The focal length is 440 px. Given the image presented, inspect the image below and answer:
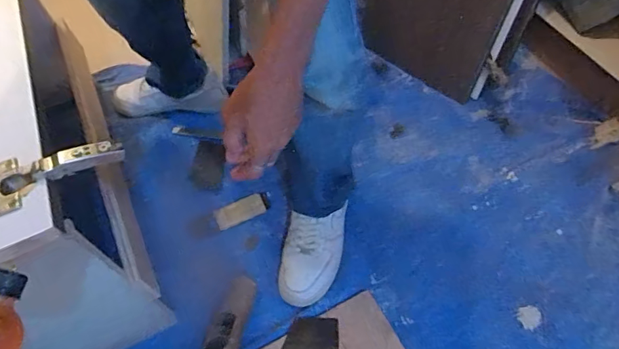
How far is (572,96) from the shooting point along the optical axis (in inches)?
38.95

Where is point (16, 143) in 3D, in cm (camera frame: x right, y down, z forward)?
(-29.6, -3.2, 44.6)

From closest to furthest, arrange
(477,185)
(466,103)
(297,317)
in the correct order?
(297,317)
(477,185)
(466,103)

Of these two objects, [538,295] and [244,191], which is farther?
[244,191]

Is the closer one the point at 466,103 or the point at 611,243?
the point at 611,243

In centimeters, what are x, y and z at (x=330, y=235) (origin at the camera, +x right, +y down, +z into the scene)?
(3.8, 11.1, 80.8)

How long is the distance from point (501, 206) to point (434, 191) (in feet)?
0.427

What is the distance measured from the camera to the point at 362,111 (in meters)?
1.019

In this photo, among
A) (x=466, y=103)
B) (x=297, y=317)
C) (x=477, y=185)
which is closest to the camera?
(x=297, y=317)

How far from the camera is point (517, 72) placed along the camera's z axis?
1040 millimetres

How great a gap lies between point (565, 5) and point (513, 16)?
0.669 ft

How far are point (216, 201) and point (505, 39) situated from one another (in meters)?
0.683

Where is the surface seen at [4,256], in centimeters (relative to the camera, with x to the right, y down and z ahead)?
(-27.0, 7.2, 38.9)

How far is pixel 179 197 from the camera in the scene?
0.934 meters

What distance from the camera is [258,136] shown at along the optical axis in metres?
0.450

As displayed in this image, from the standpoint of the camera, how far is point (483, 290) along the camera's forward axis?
80.8cm

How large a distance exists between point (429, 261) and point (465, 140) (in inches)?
11.17

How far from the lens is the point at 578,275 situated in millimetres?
817

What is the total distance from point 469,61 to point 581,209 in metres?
0.387

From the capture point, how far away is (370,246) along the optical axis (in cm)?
85.9

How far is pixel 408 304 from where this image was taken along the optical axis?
2.620ft

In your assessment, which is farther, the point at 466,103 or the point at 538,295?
the point at 466,103

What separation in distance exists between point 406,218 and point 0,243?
26.88 inches
